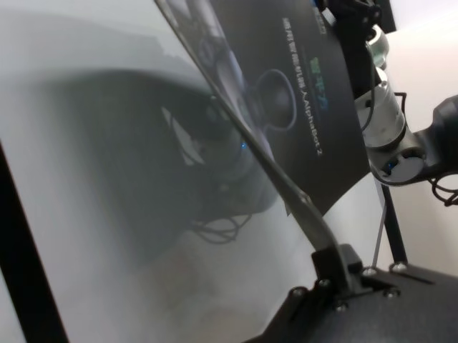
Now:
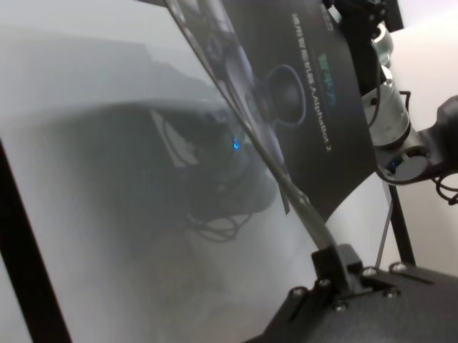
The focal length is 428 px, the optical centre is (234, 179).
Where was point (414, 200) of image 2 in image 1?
[407, 201]
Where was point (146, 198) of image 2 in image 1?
[152, 197]
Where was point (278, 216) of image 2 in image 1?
[277, 217]
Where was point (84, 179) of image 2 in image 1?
[91, 177]
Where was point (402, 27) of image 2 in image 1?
[395, 29]
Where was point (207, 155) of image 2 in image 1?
[212, 153]
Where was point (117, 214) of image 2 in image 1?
[123, 214]
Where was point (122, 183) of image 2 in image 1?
[129, 181]
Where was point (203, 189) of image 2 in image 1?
[208, 188]
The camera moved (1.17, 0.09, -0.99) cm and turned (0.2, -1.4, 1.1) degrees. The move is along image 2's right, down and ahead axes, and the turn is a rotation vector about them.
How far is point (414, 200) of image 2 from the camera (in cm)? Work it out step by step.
In image 1: (407, 201)
Lens distortion: small
Without the rotation = (407, 201) rotated by (-0.2, 1.4, -1.1) degrees = (420, 199)
Disparity in x = 420 - 414 = 6 px, too small to triangulate
Depth ≈ 141.2 cm
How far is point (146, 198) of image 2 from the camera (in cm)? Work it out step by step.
In image 1: (152, 197)
Lens distortion: small
Without the rotation = (152, 197) rotated by (-0.2, 1.4, -1.1) degrees = (163, 200)
Disparity in x = 163 - 146 = 17 px
Pixels from centre = 163 - 234 = -71 px
Depth = (focal length · move right - pixels from centre · move ahead) / disparity = (428 · 1.17 - (-71) · (-0.99)) / 17 = (500.76 - 70.29) / 17 = 430.47 / 17 = 25.3 cm
